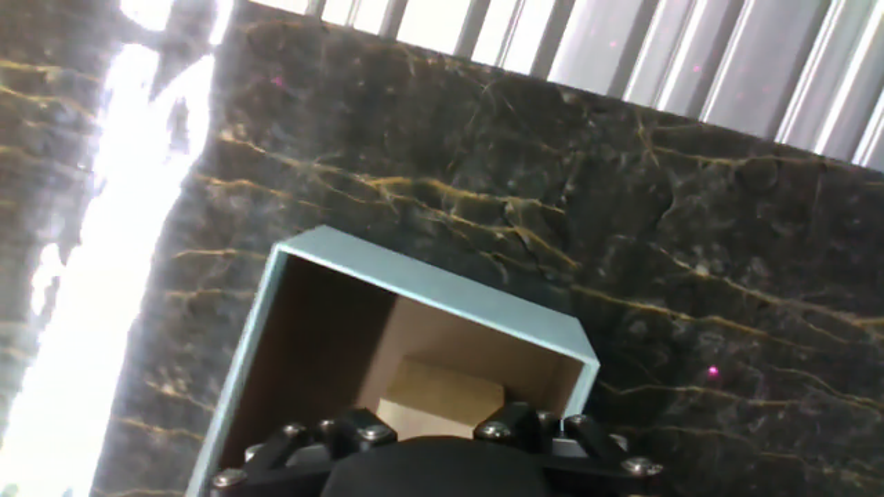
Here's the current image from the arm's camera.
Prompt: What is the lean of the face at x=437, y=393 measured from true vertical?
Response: 1°

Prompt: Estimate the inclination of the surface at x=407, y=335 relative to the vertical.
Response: 90°

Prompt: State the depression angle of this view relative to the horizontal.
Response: 81°

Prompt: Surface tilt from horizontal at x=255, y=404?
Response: 87°

